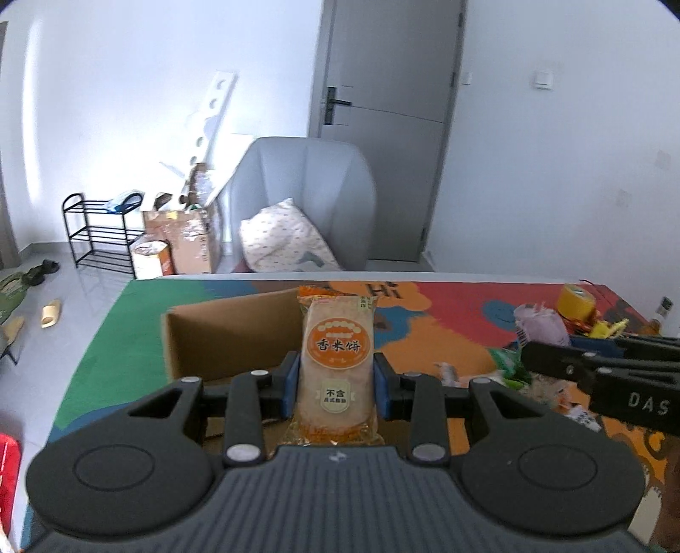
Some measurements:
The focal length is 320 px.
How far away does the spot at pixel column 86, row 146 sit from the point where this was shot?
144.1 cm
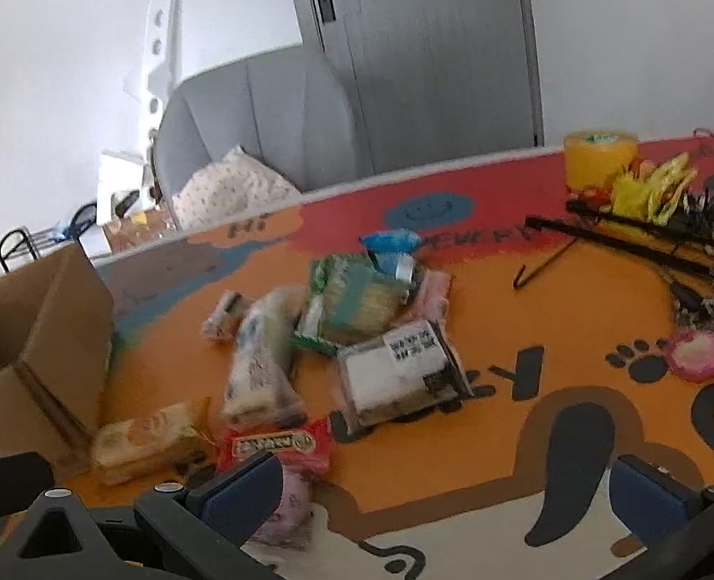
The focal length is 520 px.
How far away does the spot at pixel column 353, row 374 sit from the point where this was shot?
30.9 cm
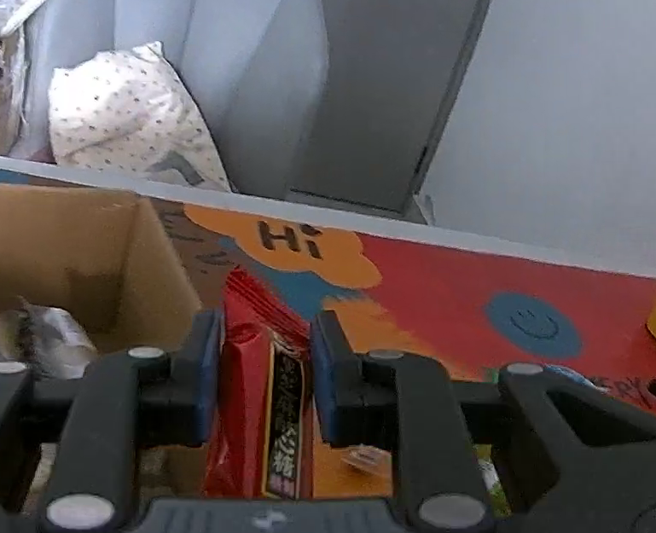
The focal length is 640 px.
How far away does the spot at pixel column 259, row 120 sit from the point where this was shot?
100.6 cm
